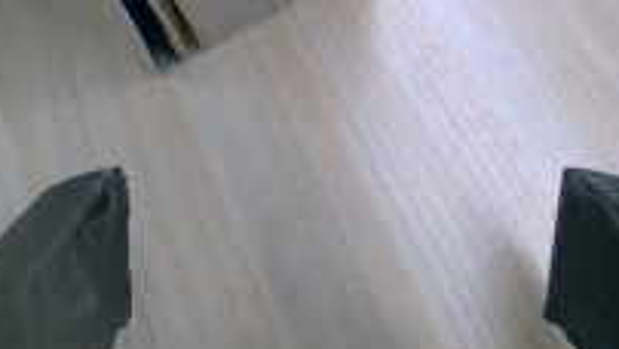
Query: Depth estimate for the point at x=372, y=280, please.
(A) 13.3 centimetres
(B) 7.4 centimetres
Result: A
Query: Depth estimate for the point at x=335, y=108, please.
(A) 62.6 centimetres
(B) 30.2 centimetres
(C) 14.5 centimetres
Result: C
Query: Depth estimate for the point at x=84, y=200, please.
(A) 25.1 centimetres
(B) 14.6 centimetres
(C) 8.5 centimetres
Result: C
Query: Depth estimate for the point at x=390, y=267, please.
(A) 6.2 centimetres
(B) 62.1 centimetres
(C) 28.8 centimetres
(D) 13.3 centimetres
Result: D
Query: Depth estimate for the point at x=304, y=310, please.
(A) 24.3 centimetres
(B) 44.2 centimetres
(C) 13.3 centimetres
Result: C
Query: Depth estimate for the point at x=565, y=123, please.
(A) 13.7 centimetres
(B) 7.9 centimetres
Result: A
